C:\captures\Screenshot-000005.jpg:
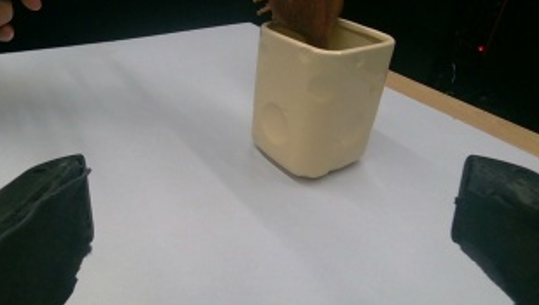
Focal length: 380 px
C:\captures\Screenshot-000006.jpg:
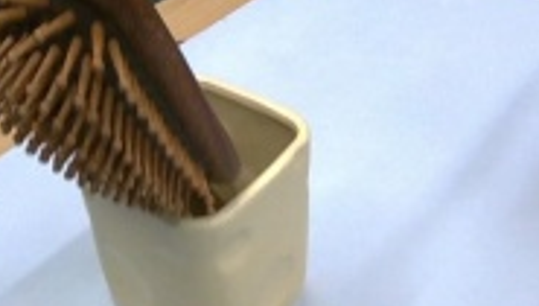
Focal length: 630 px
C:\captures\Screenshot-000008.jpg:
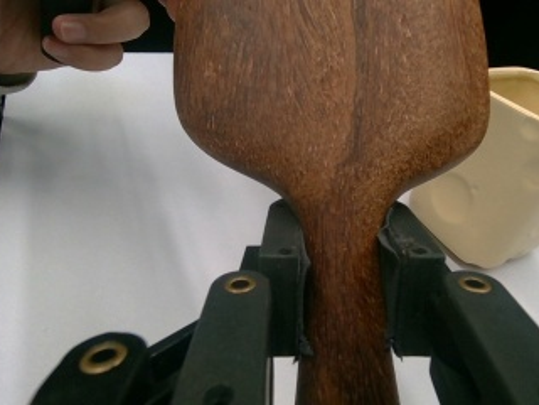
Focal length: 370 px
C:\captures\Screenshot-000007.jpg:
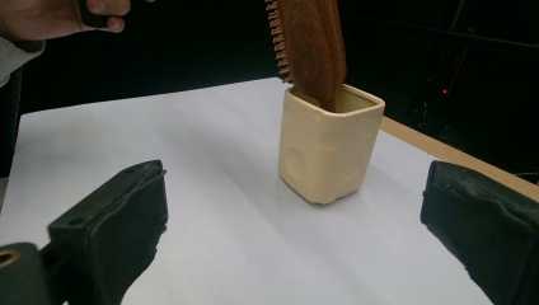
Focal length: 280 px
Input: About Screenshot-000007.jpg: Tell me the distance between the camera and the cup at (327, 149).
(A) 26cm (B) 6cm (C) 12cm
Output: A
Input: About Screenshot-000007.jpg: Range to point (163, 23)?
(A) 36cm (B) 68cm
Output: B
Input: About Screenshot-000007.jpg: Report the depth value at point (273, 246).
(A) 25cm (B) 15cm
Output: A
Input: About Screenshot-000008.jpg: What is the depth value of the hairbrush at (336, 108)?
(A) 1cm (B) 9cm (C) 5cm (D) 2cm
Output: B
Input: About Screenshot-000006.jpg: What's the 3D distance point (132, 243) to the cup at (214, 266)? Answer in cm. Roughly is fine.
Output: 4cm.
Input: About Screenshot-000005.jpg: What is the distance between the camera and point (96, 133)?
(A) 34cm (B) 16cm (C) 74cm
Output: A
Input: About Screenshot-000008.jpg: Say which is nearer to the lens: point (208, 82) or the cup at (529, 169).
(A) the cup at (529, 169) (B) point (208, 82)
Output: B
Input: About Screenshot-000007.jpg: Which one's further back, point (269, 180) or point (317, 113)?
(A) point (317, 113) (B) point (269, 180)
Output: B
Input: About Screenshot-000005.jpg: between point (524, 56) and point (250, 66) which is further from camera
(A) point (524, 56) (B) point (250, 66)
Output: A
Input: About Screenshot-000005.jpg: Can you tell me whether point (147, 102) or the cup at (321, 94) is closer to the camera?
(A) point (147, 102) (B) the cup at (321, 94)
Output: B
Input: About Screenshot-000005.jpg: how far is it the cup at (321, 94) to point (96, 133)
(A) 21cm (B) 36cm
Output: A
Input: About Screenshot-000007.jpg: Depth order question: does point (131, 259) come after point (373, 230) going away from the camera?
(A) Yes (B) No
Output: B
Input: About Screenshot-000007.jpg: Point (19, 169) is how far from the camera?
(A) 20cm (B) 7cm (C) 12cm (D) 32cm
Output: D
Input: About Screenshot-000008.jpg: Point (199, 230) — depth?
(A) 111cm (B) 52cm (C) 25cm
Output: C
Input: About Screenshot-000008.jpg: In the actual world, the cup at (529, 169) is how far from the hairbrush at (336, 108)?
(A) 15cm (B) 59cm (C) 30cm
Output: A
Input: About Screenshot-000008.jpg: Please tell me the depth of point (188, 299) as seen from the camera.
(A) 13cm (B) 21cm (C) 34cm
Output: B
